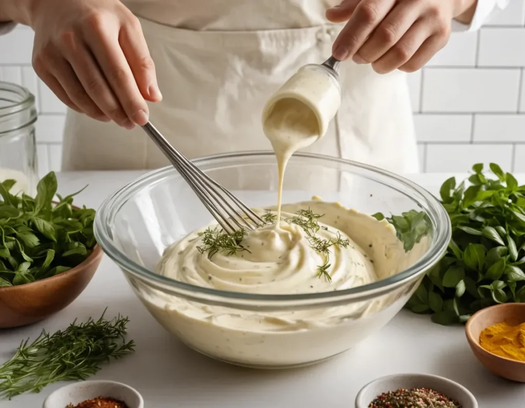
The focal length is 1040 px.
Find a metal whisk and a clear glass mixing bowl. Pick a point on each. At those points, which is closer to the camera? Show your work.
Metal whisk: pixel (208, 189), depth ≈ 89.3 cm
Clear glass mixing bowl: pixel (236, 312), depth ≈ 72.1 cm
Compare the depths: 72.1 < 89.3
Closer to the camera: clear glass mixing bowl
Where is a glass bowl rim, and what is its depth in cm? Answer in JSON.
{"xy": [269, 300], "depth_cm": 69.3}
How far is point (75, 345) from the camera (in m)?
0.772
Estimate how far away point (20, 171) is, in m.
1.019
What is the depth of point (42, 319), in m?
0.822
